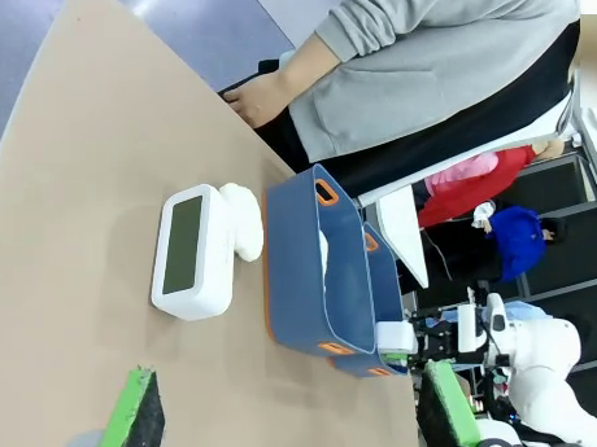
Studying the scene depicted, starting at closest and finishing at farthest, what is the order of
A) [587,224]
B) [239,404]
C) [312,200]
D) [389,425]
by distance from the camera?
[239,404], [312,200], [389,425], [587,224]

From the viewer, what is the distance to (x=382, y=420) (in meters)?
0.95

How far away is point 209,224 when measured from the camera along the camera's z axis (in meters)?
0.47

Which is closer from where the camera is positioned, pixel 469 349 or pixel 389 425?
pixel 469 349

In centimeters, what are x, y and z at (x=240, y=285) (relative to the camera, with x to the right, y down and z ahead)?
(-7.7, 8.2, 61.6)

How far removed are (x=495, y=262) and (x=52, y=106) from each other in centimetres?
355.9

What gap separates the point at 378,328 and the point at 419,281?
1008 millimetres

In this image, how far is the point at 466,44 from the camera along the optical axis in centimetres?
72.1

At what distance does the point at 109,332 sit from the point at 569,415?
0.69m

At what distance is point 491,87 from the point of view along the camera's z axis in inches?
29.74

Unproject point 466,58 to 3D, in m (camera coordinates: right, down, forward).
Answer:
(0.284, -0.282, 0.732)

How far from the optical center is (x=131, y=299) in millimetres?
436

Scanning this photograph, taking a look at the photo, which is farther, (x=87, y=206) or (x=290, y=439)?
(x=290, y=439)

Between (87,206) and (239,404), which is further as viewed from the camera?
(239,404)

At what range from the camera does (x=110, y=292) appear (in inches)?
16.40

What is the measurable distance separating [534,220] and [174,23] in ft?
9.46

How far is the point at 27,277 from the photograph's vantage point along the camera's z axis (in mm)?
338

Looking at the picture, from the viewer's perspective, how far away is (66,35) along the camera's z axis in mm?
440

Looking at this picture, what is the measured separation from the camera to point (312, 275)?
24.89 inches

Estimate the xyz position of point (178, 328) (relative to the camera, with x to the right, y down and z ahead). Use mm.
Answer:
(-129, 112, 487)

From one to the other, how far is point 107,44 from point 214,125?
0.21 metres

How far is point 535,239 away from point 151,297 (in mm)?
3439

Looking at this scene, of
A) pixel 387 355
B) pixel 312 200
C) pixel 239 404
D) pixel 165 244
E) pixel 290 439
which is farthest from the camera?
pixel 387 355
